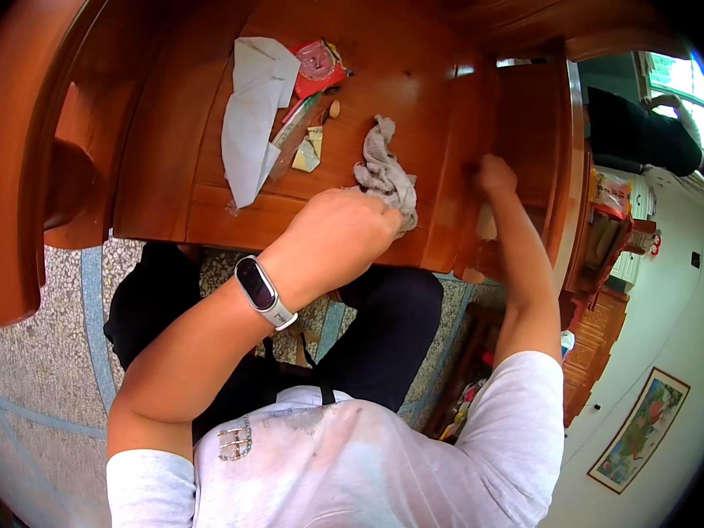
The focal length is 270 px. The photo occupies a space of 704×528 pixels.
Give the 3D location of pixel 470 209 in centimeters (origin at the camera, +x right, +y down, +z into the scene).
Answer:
(24.2, -11.1, 50.9)

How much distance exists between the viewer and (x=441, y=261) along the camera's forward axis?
512 millimetres

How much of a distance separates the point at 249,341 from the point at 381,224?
142mm

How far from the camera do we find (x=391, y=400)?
45.7 cm

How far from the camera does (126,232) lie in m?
0.23

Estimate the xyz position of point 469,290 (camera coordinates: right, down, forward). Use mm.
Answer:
(625, 135, 1336)

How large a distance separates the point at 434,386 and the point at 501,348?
140.6cm

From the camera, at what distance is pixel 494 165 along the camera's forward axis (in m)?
0.39

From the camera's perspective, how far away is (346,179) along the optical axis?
0.36 meters

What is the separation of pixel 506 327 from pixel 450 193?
29.3 centimetres

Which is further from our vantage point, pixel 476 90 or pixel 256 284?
pixel 476 90

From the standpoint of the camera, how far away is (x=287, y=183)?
0.32 m

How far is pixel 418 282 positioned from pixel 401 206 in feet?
0.59

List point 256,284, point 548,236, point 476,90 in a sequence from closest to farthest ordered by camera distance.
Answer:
point 256,284, point 548,236, point 476,90

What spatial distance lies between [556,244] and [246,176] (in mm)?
457

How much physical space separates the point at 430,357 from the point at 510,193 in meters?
1.13

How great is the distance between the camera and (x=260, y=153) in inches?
10.63

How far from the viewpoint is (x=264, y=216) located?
318mm

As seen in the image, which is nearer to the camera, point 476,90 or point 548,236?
point 548,236

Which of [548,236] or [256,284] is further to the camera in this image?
[548,236]

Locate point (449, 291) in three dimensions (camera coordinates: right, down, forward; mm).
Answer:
(462, 131, 1228)

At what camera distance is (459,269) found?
523 millimetres

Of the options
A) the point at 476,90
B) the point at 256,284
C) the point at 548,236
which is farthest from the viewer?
the point at 476,90
